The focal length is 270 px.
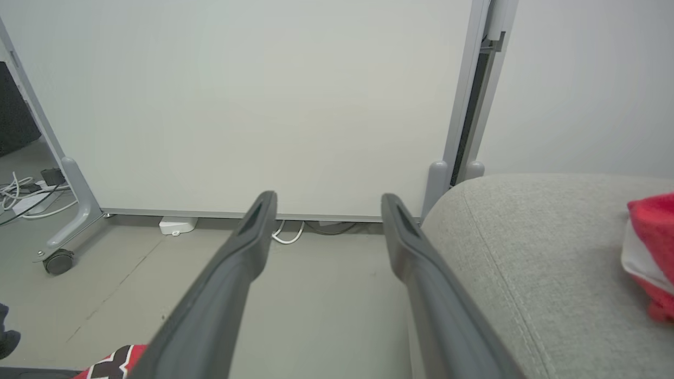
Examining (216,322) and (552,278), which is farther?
(552,278)

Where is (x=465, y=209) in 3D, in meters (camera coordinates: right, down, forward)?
(0.148, 0.023, 0.310)

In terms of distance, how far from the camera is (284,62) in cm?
52.1

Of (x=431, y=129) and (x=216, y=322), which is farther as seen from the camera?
(x=431, y=129)

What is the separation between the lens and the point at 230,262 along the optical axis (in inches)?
2.91

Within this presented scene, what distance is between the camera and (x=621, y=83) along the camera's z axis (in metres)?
0.50

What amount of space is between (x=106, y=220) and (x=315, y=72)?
0.84 meters

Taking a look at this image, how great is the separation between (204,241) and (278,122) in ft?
1.37

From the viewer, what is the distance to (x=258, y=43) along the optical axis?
50.6 cm

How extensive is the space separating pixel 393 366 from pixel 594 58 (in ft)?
2.24

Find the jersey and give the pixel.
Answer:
[108,364]

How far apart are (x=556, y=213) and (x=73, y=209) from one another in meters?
1.32

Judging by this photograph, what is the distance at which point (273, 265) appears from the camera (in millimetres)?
667

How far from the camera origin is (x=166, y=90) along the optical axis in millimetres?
563

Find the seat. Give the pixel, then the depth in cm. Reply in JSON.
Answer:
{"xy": [529, 248], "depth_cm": 22.5}

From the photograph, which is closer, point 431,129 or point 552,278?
point 552,278

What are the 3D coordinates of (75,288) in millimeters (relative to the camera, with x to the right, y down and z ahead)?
(-634, 242, 605)

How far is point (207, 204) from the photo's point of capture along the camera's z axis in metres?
0.72

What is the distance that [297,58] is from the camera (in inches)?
20.35
